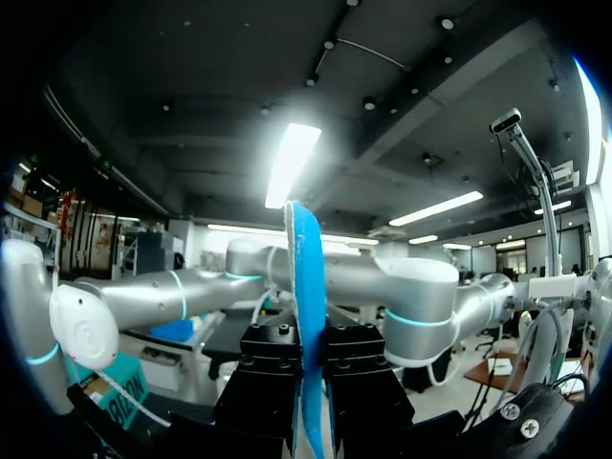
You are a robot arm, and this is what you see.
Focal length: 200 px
Operator: Tell me the distance from the camera to the point at (191, 202). In cm, please.
Robot: 496
Operator: How far does the point at (349, 154) lie from the point of view of this shot (cm)?
Robot: 281
Operator: What's the straight distance from the point at (413, 248) over to the point at (334, 197) (cm)?
Robot: 311
Operator: How far back from the lens is the point at (460, 233) (cm)?
Robot: 504
Operator: Which is nearer in depth, the point at (413, 248) or the point at (330, 144)?
Robot: point at (330, 144)
Operator: the depth at the point at (334, 197) (cm)?
Robot: 436
Operator: i need the depth for the point at (336, 207)
In cm, please.
Robot: 487
Operator: Report the point-to-point distance between the point at (336, 207) and the point at (349, 154). In cm, please.
Robot: 213
